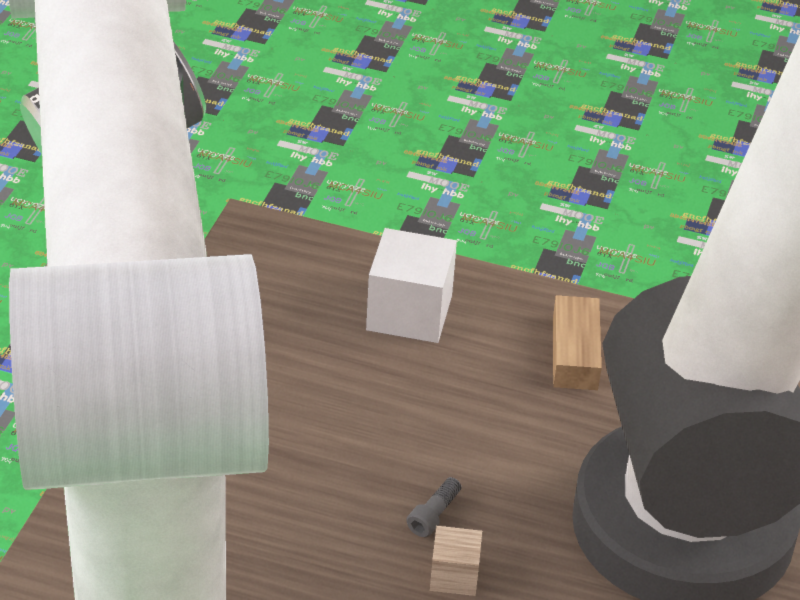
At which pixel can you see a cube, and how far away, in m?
(410, 285), 1.377 m

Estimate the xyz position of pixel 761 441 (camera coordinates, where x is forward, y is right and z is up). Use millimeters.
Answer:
(1152, 208, -81)

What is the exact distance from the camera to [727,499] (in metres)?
1.183

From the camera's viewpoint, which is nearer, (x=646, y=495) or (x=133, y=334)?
(x=133, y=334)

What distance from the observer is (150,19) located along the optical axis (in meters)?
1.032

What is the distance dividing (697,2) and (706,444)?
2.294 m

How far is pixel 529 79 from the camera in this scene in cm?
315.7

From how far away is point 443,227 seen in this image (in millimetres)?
2875

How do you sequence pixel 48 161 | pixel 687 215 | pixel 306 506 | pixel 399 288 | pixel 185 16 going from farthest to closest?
pixel 185 16, pixel 687 215, pixel 399 288, pixel 306 506, pixel 48 161

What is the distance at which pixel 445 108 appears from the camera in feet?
10.135

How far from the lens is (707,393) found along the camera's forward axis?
1148 mm

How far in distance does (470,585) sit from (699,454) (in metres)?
0.174

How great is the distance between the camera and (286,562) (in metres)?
1.251

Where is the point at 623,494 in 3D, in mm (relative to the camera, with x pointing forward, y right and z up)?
(1260, 141, -122)

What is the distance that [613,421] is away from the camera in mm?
1357

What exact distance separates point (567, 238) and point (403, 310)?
149.9 centimetres

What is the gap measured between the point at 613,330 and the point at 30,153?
1.865 metres

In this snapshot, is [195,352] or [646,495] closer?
[195,352]
